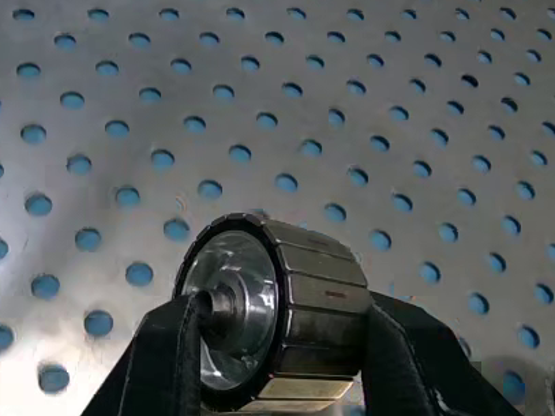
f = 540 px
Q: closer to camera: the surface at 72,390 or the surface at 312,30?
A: The surface at 72,390.
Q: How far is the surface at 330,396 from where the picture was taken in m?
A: 0.097 meters.
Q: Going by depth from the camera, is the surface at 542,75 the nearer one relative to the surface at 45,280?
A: No.
